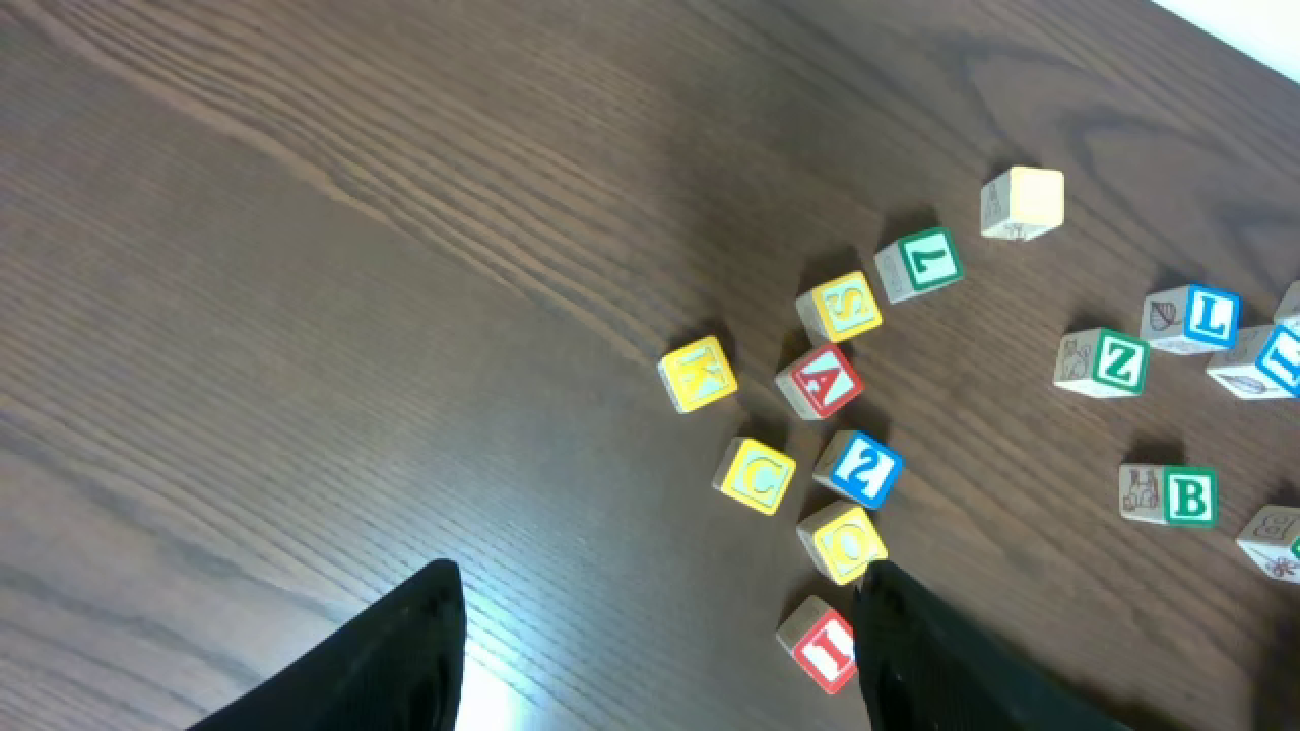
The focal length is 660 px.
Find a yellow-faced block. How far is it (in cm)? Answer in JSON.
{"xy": [837, 307], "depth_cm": 33.8}
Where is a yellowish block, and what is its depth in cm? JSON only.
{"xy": [1022, 202], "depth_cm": 35.2}
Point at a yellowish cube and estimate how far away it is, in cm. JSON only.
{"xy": [697, 374], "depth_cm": 32.9}
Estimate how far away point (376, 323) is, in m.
0.349
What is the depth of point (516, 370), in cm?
35.2
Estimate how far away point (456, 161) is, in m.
0.361
